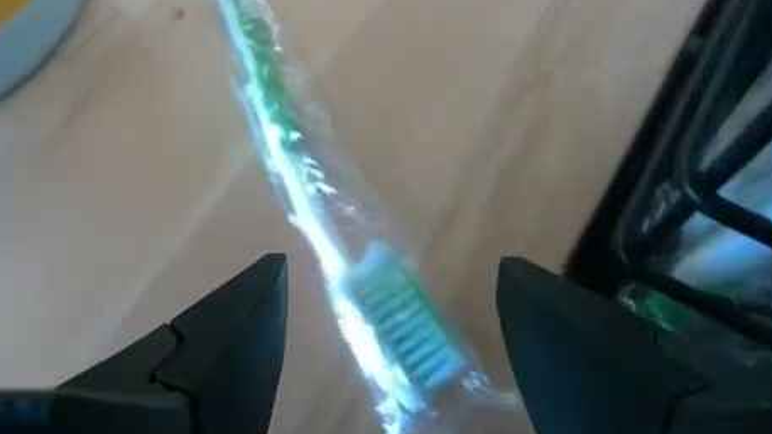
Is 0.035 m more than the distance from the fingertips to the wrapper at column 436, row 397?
yes
